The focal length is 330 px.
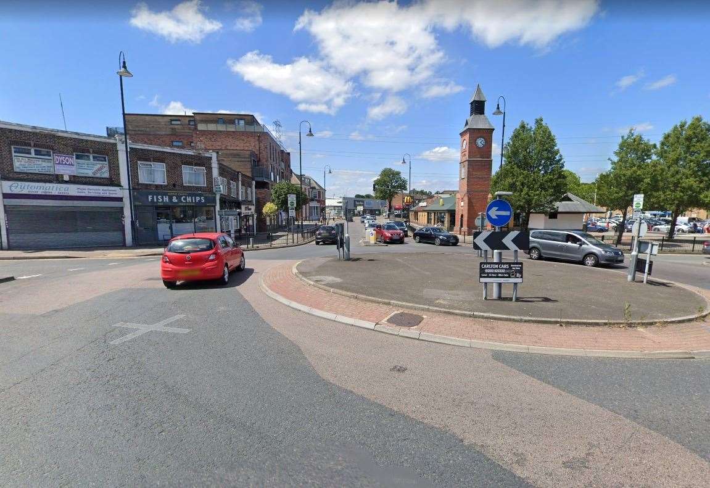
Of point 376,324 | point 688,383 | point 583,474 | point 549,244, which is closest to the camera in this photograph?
point 583,474

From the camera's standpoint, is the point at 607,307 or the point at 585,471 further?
the point at 607,307

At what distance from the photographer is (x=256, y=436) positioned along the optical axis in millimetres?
3084

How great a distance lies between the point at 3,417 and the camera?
3295 millimetres

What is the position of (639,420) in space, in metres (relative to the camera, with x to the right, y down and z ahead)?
(2.95, 1.83, 3.38)

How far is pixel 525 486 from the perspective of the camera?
2527mm

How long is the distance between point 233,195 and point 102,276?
2245cm

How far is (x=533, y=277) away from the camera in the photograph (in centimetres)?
1047

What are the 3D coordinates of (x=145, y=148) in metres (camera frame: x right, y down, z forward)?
(-15.02, -6.85, 23.33)

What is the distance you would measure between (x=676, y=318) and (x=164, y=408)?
902 cm

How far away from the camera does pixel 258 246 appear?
24078 mm

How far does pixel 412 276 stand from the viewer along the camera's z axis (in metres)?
10.6

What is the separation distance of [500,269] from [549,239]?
34.3ft

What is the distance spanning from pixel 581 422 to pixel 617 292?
6955 mm

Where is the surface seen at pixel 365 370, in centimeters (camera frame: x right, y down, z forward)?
(14, 173, 446)

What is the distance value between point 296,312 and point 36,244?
22.3m

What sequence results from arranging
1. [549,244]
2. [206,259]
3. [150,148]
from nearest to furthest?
1. [206,259]
2. [549,244]
3. [150,148]

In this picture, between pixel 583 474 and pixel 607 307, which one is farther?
pixel 607 307

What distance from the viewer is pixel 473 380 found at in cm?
421

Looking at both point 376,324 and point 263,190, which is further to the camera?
point 263,190

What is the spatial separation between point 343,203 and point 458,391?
14455 millimetres

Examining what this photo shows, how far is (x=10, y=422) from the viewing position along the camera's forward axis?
3.22m

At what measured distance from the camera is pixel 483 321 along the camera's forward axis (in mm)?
6355
